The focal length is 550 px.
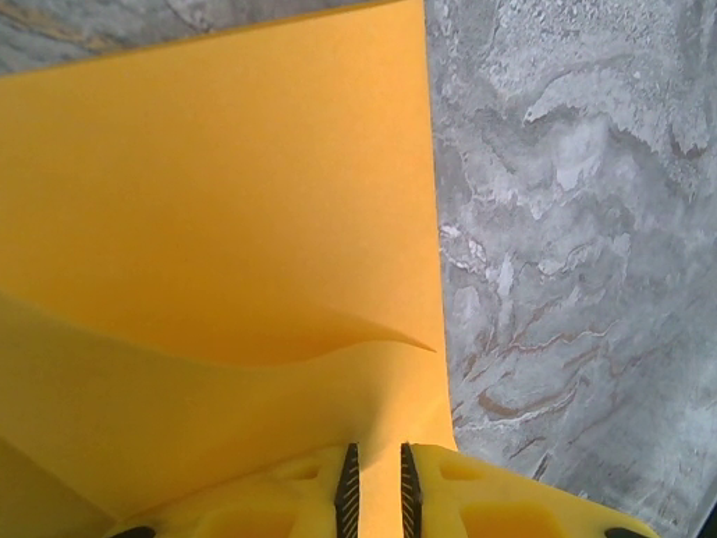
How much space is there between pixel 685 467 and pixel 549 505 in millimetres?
284

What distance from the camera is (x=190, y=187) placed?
0.207 ft

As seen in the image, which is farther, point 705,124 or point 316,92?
point 705,124

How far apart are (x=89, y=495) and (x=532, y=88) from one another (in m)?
0.10

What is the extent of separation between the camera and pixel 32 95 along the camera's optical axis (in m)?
0.05

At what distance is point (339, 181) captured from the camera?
0.08m

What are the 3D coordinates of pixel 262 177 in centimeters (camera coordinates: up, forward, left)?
(1.1, 6.9, 1.2)

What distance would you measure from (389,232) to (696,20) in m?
0.14

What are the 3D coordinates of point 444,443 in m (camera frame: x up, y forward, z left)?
(-0.036, 0.113, -0.018)

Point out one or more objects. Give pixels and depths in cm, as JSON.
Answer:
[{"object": "paper", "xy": [197, 213], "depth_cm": 6.4}]

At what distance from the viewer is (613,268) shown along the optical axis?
0.513ft

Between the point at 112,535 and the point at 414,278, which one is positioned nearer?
the point at 112,535

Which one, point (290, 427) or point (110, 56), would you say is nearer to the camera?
point (110, 56)

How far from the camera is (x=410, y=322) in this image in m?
0.10

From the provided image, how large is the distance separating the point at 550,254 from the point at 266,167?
0.272 ft

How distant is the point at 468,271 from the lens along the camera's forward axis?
0.11m

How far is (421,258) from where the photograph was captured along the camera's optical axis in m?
0.09

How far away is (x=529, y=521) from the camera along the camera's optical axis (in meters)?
0.07
